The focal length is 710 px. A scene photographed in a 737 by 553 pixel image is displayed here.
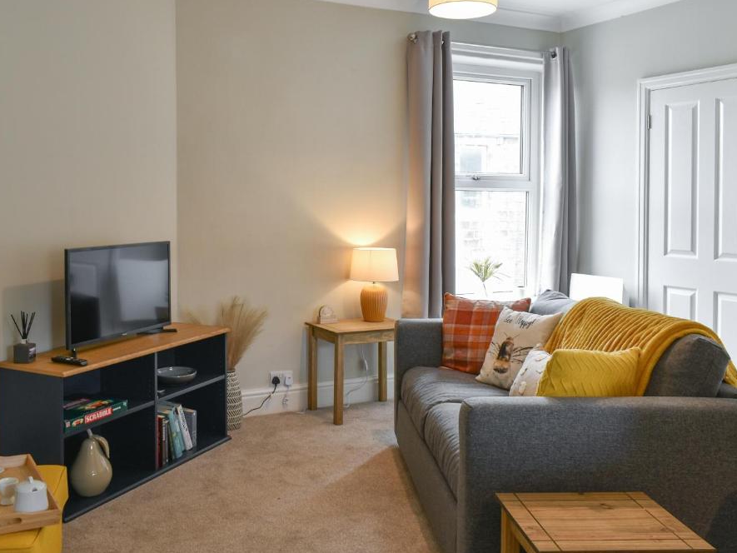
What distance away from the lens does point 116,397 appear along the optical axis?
3.42 metres

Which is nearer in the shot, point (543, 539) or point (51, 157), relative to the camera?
point (543, 539)

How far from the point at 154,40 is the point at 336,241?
5.24 ft

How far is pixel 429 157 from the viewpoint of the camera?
15.3 ft

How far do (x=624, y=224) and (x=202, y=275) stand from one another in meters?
2.82

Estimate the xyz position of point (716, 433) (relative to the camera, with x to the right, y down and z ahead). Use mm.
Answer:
(1036, 467, 2104)

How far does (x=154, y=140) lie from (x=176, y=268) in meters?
0.74

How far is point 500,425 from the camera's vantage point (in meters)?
2.06

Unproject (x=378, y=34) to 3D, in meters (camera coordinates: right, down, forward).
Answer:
(0.07, -1.58, 4.61)

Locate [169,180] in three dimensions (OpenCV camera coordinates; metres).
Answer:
(-1.15, -0.55, 4.06)

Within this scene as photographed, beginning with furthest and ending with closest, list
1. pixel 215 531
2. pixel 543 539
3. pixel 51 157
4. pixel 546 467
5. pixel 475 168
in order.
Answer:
pixel 475 168, pixel 51 157, pixel 215 531, pixel 546 467, pixel 543 539

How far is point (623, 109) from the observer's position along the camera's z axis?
4796mm

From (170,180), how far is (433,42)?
76.8 inches

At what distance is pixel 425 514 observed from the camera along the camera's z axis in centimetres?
292

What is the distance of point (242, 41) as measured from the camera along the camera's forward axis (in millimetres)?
4218

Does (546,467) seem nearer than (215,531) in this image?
Yes

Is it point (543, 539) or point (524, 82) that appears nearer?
point (543, 539)

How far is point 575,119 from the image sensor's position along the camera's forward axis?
5103 mm

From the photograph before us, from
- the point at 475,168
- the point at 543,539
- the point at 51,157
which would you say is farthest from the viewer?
the point at 475,168

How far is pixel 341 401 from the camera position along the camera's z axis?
163 inches

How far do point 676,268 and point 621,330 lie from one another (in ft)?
6.77

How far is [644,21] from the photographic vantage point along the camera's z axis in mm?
4625

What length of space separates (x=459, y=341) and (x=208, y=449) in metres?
1.44
